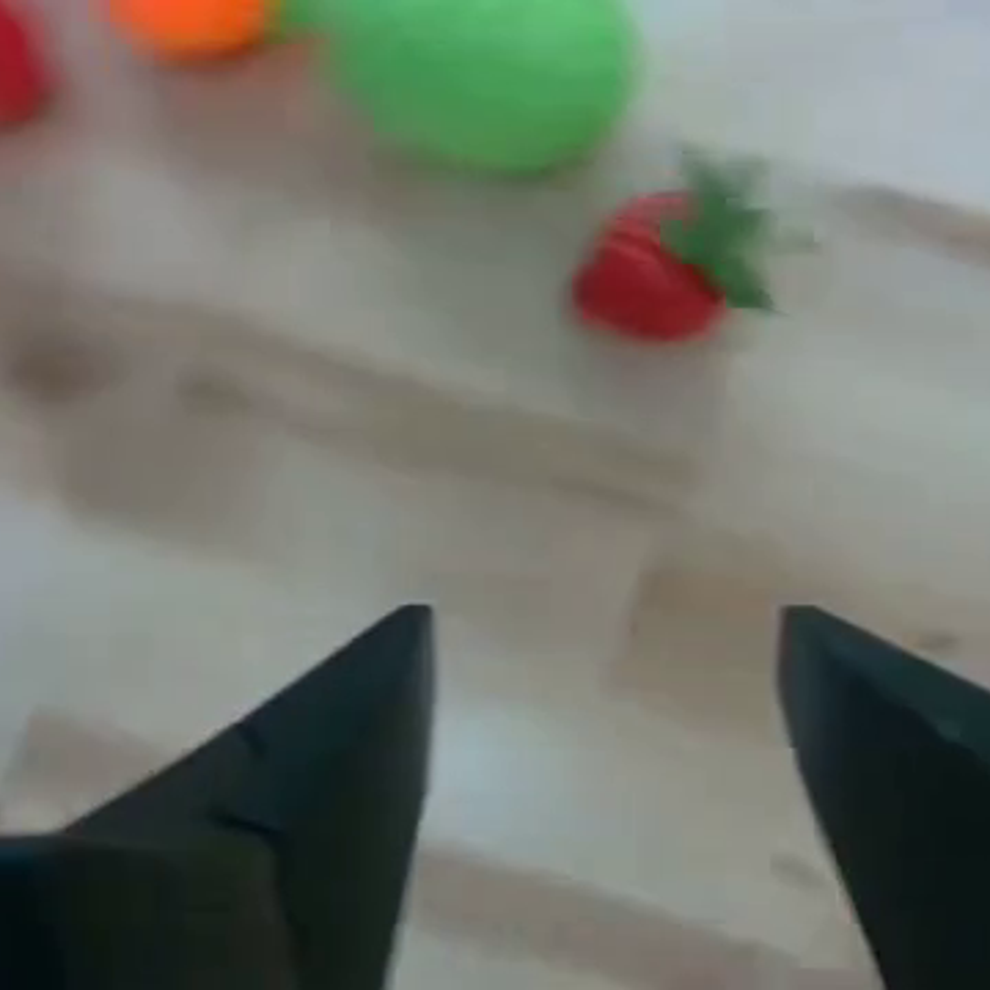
Aligning the claw with the green fruit at column 485, row 81 in the gripper's frame takes one inch left and three inches up.
To reach the small strawberry at column 669, row 273, the hand has to go right.
The small strawberry at column 669, row 273 lies ahead of the gripper tips, along the gripper axis, by four inches.
The approach depth from the fingertips to the green fruit at column 485, row 81 is about four inches.
Going by the hand-eye camera, the hand must shift toward the small strawberry at column 669, row 273 up.
